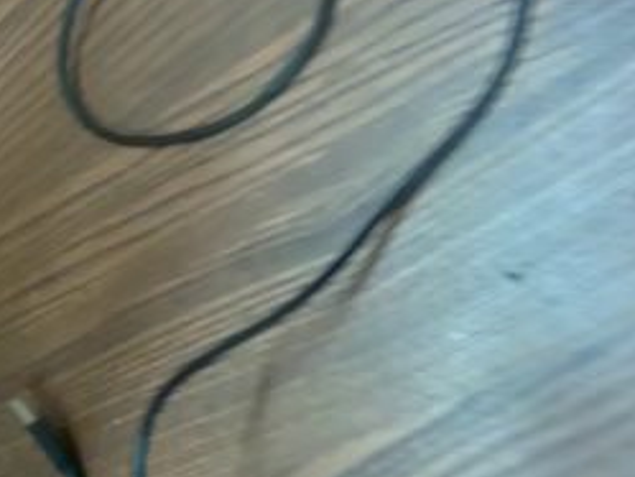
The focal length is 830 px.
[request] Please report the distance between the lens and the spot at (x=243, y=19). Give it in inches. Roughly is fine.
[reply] About 14in
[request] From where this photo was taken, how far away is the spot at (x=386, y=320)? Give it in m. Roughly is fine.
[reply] About 0.33m
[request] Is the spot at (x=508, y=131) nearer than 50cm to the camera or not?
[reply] Yes
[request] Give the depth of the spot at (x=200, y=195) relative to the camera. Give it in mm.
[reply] About 363mm
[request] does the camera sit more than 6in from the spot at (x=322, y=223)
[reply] Yes
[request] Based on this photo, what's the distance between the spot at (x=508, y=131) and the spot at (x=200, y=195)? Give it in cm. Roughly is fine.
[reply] About 13cm
